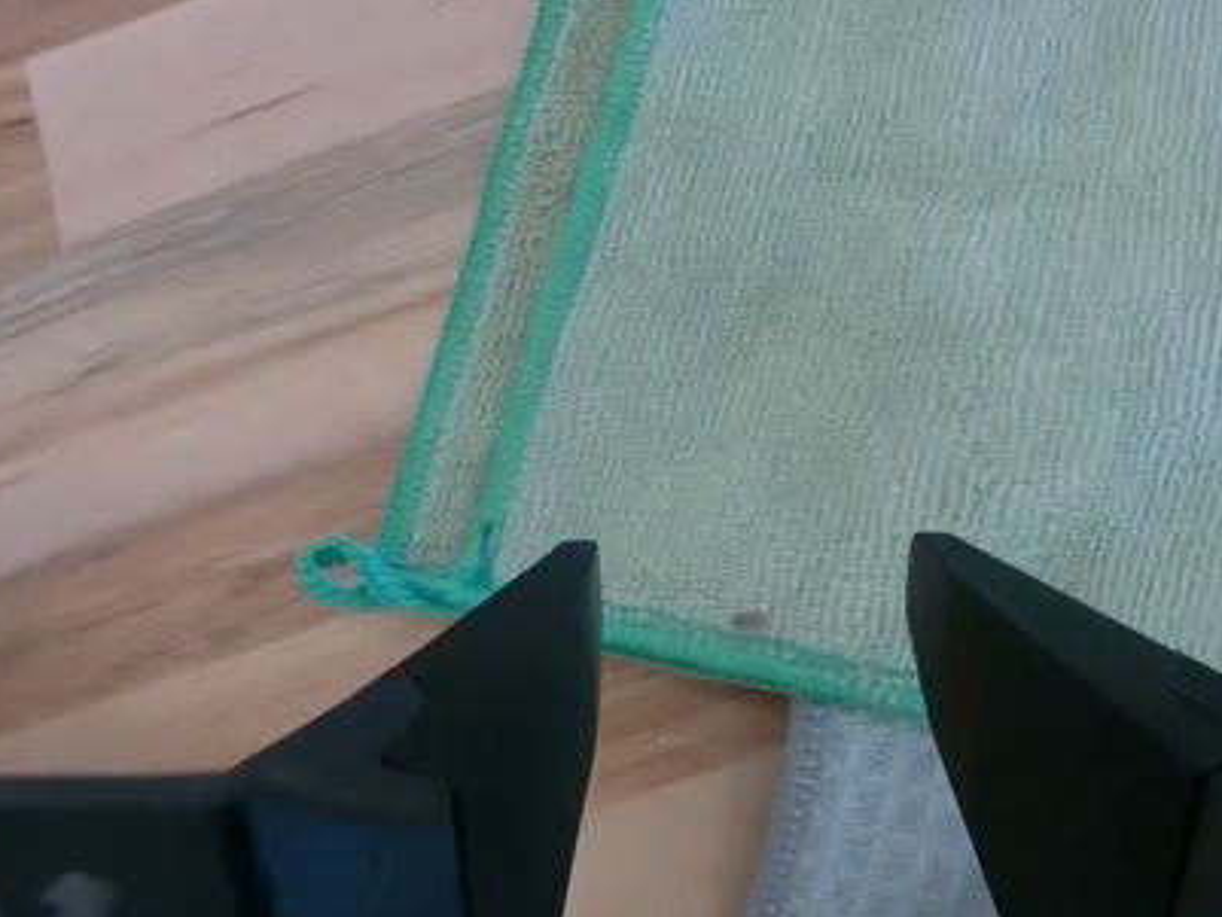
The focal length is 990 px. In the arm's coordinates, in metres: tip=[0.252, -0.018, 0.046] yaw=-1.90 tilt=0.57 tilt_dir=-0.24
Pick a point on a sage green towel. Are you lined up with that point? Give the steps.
Sage green towel: at (1080, 236)
Spot straight below the gripper: (741, 597)
Offset right in the image: about 0.061 m
Offset up in the image: about 0.063 m
Image right, in the arm's axes = (cos(yaw), sin(yaw)) = (cos(-1.90), sin(-1.90)) = (-0.323, -0.946)
Image up, in the arm's axes = (-sin(yaw), cos(yaw)) = (0.946, -0.323)
Move = offset right * image right + offset up * image up = 0.061 * (-0.323, -0.946) + 0.063 * (0.946, -0.323) = (0.040, -0.078) m
Target = tip + move = (0.252, -0.018) + (0.040, -0.078) = (0.292, -0.096) m
Distance to move = sqrt(0.040^2 + (-0.078)^2) = 0.088 m
Lined up (within 0.02 m)? 0.088 >= 0.02, so no
